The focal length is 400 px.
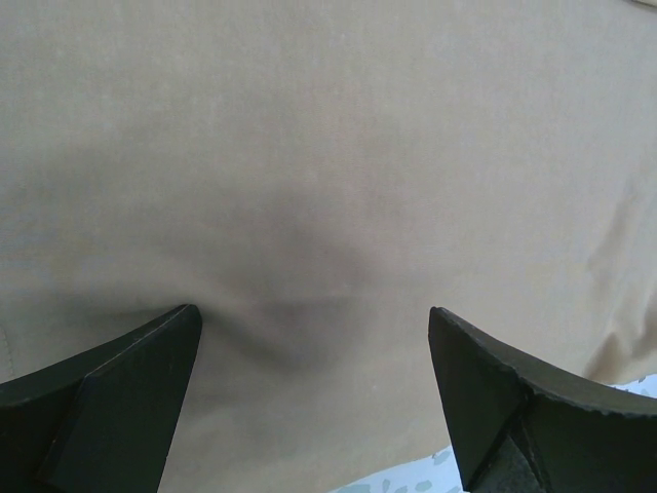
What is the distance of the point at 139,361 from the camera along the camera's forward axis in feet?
0.33

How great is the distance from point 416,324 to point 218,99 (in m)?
0.14

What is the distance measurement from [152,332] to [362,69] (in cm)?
12.9

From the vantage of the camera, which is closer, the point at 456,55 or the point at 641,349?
the point at 456,55

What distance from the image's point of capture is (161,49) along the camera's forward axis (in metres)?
0.13

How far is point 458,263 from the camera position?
206 mm

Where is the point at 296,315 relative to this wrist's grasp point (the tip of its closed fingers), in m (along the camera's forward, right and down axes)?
(0.023, -0.009, 0.004)

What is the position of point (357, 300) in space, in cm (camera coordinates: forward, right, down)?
(18.4, 1.0, 2.3)

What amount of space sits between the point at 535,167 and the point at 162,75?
190mm

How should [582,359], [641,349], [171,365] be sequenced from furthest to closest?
[641,349] → [582,359] → [171,365]

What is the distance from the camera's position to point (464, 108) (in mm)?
192

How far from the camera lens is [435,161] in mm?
190

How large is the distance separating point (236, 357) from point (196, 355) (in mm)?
24

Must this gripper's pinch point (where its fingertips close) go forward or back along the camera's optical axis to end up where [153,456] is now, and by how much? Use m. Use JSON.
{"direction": "back", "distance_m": 0.039}

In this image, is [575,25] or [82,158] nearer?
[82,158]

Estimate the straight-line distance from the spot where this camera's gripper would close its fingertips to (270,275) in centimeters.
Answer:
2.8

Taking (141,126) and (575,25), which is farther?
(575,25)

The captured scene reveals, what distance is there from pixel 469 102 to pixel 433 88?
2.2cm

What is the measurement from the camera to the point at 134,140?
5.30 inches

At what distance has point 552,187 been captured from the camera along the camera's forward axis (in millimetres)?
228

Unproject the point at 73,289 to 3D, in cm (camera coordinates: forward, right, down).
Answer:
(13.4, -8.9, 1.3)

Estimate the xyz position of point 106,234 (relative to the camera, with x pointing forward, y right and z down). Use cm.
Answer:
(13.6, -7.8, -0.5)

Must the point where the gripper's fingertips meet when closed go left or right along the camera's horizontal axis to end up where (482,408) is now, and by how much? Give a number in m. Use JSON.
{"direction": "right", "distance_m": 0.044}

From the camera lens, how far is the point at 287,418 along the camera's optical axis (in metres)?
0.18

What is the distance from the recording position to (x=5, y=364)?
12.9 centimetres

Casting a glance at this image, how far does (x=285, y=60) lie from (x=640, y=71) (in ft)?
0.76

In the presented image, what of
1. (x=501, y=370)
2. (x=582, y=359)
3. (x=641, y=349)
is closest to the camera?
(x=501, y=370)
